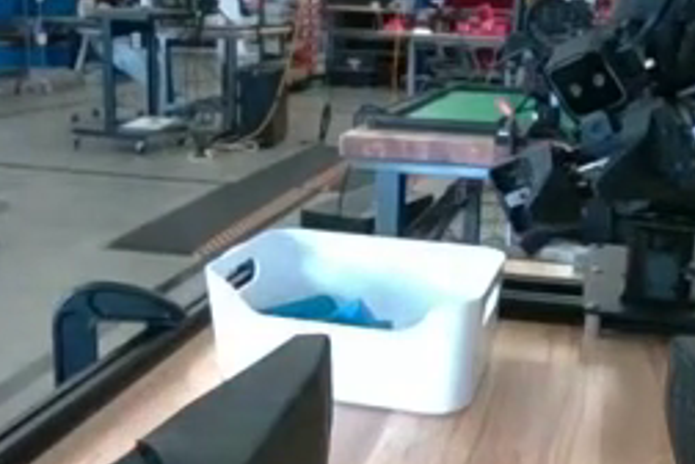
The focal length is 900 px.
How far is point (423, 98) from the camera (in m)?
2.465
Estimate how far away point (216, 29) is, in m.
5.212
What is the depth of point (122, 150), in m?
5.465
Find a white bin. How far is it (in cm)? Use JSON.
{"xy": [406, 368], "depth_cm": 58.9}
